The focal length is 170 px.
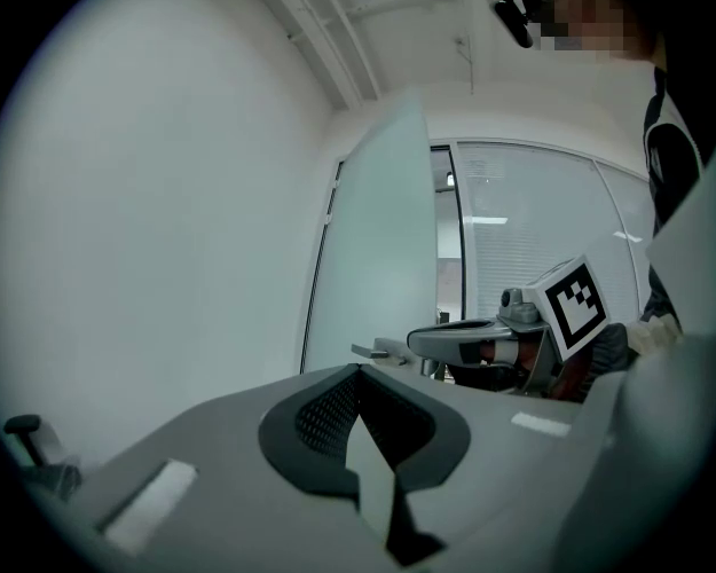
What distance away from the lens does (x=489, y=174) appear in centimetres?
76.1

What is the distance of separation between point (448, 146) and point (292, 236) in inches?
47.71

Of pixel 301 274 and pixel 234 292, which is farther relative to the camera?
pixel 301 274

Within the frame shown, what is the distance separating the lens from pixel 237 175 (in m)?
0.696

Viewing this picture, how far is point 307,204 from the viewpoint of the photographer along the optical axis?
1179mm

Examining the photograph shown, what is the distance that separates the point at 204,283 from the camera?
0.619 metres

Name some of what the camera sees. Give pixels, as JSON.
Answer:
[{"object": "door panel", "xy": [380, 248]}]

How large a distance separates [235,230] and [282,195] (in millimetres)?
407

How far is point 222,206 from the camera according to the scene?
657mm

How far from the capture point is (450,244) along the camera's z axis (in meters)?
0.809

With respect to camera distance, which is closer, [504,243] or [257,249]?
[504,243]

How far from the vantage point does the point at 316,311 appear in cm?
100.7

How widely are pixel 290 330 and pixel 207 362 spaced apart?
19.60 inches

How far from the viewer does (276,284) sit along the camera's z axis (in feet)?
3.183

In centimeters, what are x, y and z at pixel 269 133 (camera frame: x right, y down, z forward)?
(-56.0, -97.6, 80.9)

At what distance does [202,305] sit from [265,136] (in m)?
1.034

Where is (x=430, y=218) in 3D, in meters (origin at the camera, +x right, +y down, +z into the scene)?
(0.168, -0.159, 0.371)
